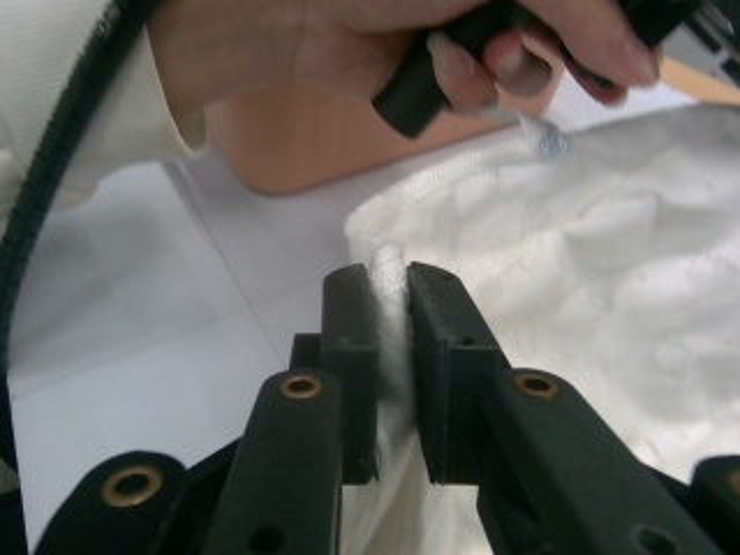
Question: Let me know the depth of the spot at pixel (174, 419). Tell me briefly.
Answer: Somewhere near 198 millimetres.

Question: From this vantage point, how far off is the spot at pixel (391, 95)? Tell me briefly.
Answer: 189 millimetres.

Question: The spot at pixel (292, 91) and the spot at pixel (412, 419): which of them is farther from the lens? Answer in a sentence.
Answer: The spot at pixel (292, 91) sits farther back.

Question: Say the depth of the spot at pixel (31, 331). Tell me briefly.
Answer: Roughly 218 millimetres from the viewpoint.

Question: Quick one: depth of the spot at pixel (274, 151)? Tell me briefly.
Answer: Roughly 270 millimetres.

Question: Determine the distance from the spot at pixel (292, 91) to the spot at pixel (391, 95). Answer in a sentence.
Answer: The distance is about 78 millimetres.

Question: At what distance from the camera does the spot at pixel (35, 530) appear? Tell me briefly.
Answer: Depth: 167 millimetres.

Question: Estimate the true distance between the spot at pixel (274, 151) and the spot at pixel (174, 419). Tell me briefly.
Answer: ~147 millimetres

